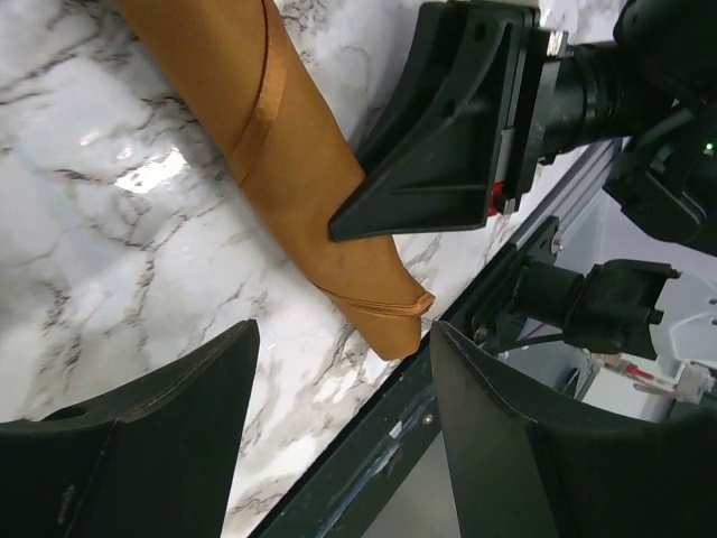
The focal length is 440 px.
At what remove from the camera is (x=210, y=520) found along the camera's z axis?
0.336 feet

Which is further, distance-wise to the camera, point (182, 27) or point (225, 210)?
point (225, 210)

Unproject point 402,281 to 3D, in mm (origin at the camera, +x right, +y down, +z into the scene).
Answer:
(25, 4, 264)

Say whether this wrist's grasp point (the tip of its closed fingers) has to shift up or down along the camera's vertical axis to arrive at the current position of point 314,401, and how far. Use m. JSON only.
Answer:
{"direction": "down", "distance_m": 0.067}

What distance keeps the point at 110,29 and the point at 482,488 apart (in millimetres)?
181

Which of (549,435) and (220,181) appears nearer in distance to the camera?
(549,435)

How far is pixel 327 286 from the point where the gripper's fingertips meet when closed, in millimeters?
90

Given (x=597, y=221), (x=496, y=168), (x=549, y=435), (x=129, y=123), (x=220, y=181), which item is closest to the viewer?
(x=549, y=435)

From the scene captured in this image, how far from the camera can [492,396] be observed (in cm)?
8.3

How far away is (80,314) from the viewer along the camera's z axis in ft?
0.56

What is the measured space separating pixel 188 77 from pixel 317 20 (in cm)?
8.6

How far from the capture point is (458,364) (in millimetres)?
107

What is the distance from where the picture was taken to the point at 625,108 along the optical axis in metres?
0.24

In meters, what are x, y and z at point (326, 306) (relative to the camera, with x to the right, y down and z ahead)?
(-0.022, 0.020, 0.277)

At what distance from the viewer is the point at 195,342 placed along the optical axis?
0.702ft

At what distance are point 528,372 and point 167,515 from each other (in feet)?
2.03

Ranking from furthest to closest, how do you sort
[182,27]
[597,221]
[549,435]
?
[597,221] → [182,27] → [549,435]

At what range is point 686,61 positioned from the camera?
0.20 meters

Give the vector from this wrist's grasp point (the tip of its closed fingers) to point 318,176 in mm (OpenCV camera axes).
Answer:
(-13, -63, 49)

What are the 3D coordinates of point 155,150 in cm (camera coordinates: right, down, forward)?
(-8.2, -4.9, 17.4)

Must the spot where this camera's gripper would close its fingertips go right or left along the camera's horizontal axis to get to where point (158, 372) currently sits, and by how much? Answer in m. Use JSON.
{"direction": "left", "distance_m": 0.039}

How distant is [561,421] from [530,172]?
0.18m

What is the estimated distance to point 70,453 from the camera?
2.13 inches

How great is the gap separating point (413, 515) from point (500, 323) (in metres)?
0.23

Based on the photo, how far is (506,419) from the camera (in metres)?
0.07

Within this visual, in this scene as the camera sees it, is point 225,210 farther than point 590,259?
No

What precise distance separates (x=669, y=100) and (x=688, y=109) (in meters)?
0.03
